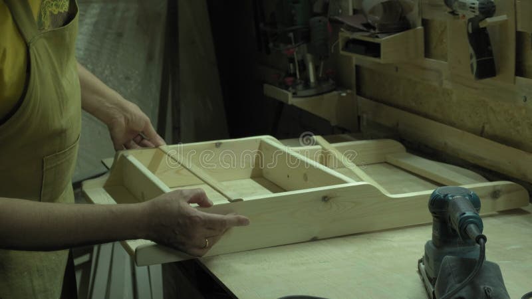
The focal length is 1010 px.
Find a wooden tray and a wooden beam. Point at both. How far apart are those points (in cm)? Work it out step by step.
Wooden tray: at (292, 189), depth ~ 204.0 cm
Wooden beam: at (429, 169), depth ~ 209.7 cm
Gap across the image ~ 28.9 cm
Depth gap = 209.7 - 204.0 = 5.7 cm
Straight-line distance = sqrt(gap across the image**2 + depth gap**2) = sqrt(28.9**2 + 5.7**2) = 29.5 cm
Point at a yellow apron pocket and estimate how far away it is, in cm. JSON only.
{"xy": [58, 173], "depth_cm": 182.4}
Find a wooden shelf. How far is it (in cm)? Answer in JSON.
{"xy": [322, 105], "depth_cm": 248.6}
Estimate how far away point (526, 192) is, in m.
1.905
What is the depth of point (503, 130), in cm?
203.2
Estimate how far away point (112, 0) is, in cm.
270.5
